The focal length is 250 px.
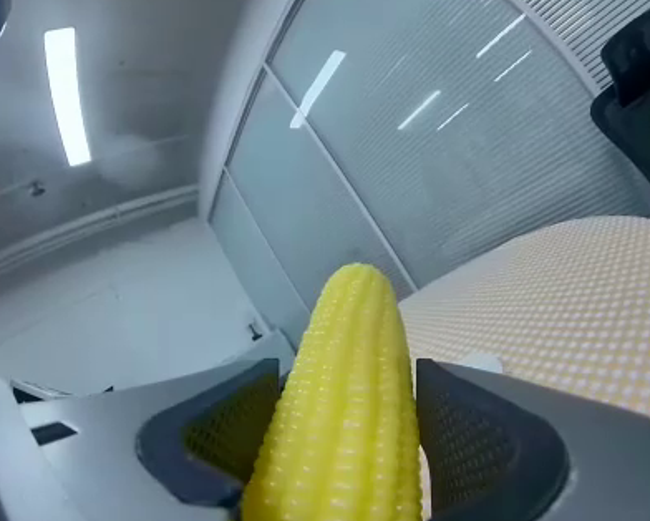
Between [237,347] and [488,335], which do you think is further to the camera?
[237,347]

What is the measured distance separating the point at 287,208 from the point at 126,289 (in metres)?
2.153

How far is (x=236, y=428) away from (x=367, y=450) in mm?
45

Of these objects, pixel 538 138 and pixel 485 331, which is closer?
pixel 485 331

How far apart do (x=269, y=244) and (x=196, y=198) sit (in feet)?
5.016

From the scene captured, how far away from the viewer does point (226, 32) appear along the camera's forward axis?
145.9 centimetres

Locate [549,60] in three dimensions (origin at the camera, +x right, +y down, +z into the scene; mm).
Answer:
(721, -637, 473)

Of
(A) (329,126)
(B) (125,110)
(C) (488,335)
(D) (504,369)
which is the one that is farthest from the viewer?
(B) (125,110)

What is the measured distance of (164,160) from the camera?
8.760 ft

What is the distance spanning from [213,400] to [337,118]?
4.409 ft

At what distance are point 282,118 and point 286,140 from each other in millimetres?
139

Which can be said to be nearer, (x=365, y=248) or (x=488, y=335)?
(x=488, y=335)

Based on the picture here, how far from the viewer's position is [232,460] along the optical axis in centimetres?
7.7

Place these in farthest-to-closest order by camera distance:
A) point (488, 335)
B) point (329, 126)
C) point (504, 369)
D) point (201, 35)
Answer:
point (201, 35) > point (329, 126) > point (488, 335) > point (504, 369)

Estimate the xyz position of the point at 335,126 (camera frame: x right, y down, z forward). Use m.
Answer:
(0.049, -0.697, 1.198)

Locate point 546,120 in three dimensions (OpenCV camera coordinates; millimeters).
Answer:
(736, -457, 575)

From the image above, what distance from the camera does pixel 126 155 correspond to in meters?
2.249

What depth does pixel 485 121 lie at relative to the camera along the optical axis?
724 millimetres

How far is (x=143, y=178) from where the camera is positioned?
2.677 metres

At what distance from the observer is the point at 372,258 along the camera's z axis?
138.7 cm

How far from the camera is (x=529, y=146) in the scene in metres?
0.653

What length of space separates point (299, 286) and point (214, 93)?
1.851 meters

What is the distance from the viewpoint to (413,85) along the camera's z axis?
83.9 centimetres
